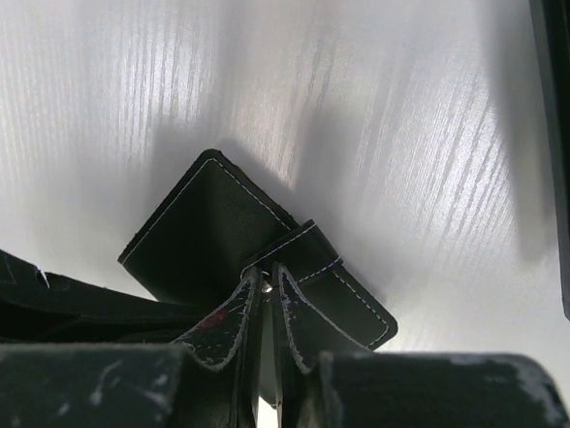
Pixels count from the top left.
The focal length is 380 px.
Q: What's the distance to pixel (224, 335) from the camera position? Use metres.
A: Maybe 0.081 m.
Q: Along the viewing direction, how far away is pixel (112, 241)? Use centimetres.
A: Roughly 18.4 cm from the viewpoint.
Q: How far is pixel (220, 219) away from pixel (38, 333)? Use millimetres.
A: Estimated: 77 mm.
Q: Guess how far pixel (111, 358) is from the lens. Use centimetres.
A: Pixel (111, 358) sits about 3.3 cm away.
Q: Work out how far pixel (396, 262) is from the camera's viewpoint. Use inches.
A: Roughly 6.2 in from the viewpoint.
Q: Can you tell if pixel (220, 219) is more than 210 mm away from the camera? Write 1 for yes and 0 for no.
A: 0
